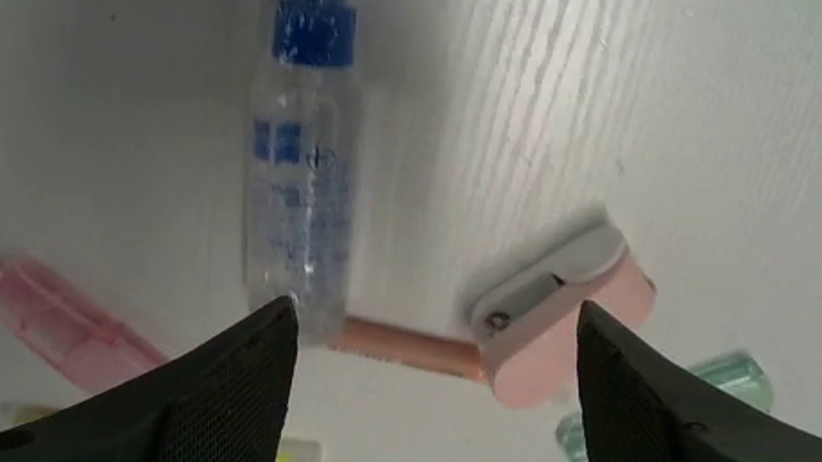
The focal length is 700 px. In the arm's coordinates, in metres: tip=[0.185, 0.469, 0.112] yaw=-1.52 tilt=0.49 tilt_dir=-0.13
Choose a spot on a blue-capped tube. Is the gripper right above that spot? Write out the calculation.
Blue-capped tube: pixel (299, 153)
Where the gripper would land: (420, 170)
Gap right in the image ≈ -0.035 m
Gap up in the image ≈ 0.014 m
Image right, in the arm's axes = (cos(yaw), sin(yaw)) = (cos(-1.52), sin(-1.52)) = (0.051, -0.999)
Image up, in the arm's axes = (-sin(yaw), cos(yaw)) = (0.999, 0.051)
Move = gap right × image right + gap up × image up = -0.035 × (0.051, -0.999) + 0.014 × (0.999, 0.051) = (0.012, 0.036) m
Goal = tip + move = (0.185, 0.469) + (0.012, 0.036) = (0.197, 0.505) m
Distance to move = √(0.012² + 0.036²) = 0.038 m
Lined up (within 0.02 m)? 0.038 ≥ 0.02, so no
